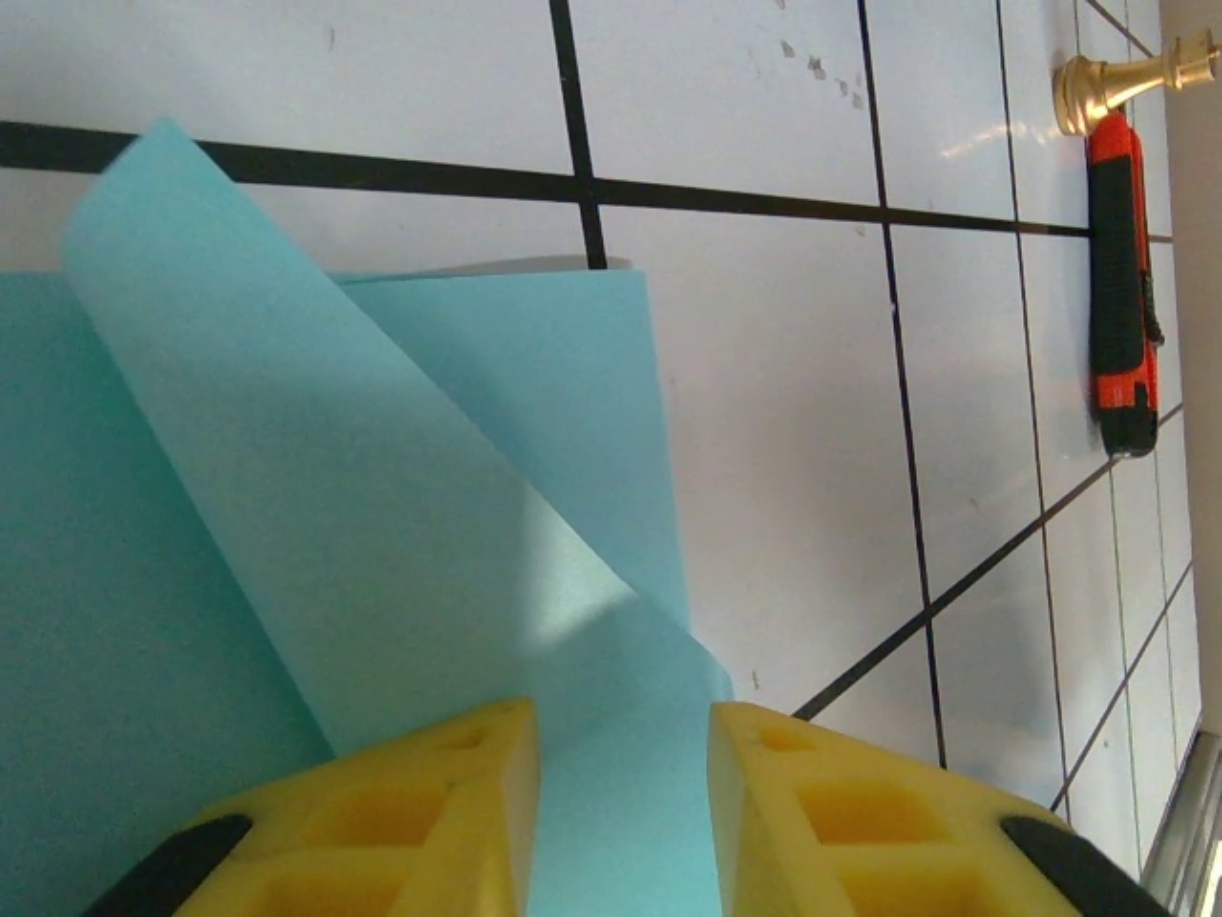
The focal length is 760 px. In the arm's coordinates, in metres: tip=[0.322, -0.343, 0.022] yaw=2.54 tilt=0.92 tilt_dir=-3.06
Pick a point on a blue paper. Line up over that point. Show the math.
Blue paper: pixel (417, 587)
Where the gripper would land: (592, 730)
Gap right in the picture ~ -0.025 m
Gap up in the picture ~ 0.019 m
Picture right, in the arm's axes = (cos(yaw), sin(yaw)) = (cos(2.54), sin(2.54)) = (-0.824, 0.566)
Picture up, in the arm's axes = (-sin(yaw), cos(yaw)) = (-0.566, -0.824)
Move = gap right * picture right + gap up * picture up = -0.025 * (-0.824, 0.566) + 0.019 * (-0.566, -0.824) = (0.010, -0.030) m
Target = tip + move = (0.322, -0.343) + (0.010, -0.030) = (0.332, -0.373) m
Distance to move = sqrt(0.010**2 + (-0.030)**2) = 0.032 m
Lined up before the move (within 0.02 m)? 0.032 >= 0.02, so no
